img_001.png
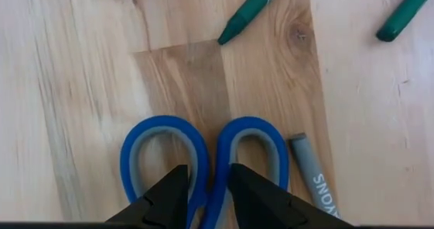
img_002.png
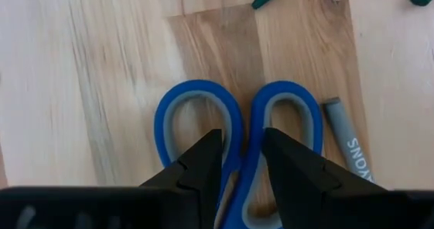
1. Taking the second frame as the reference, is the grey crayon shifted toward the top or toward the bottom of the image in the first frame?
Toward the bottom
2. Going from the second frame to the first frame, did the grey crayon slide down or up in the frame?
Down
